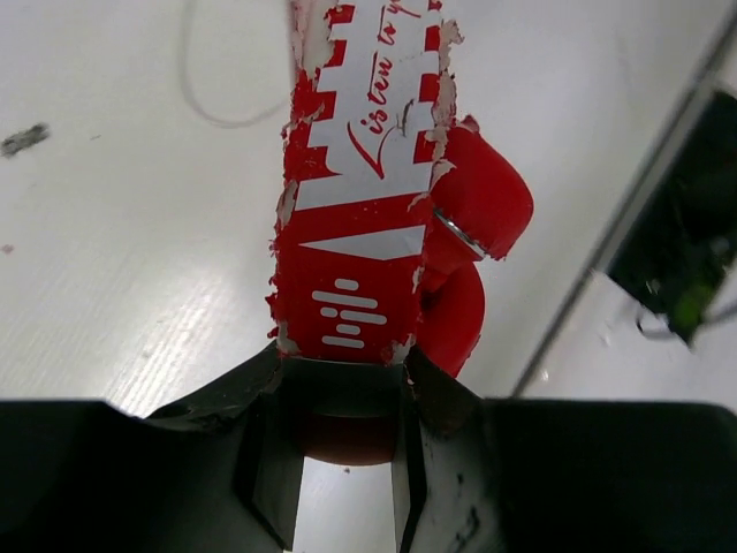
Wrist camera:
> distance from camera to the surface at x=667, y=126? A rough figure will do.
Somewhere near 39 cm.
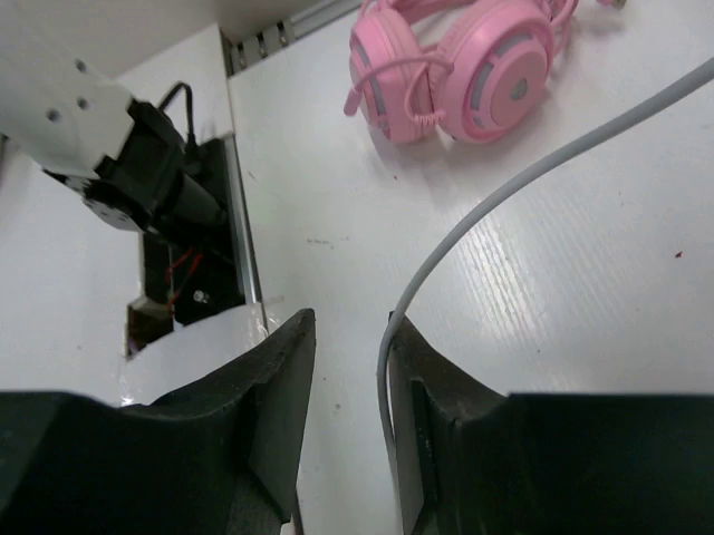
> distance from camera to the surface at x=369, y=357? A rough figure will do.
Somewhere near 33 cm.
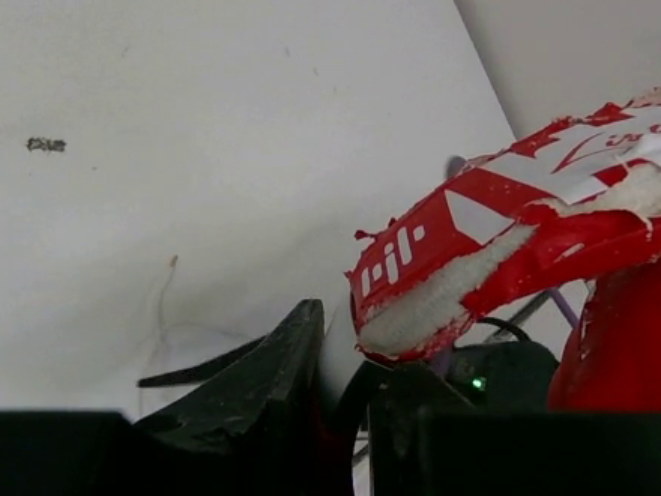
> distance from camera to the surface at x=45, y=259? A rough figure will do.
Somewhere near 48 cm.
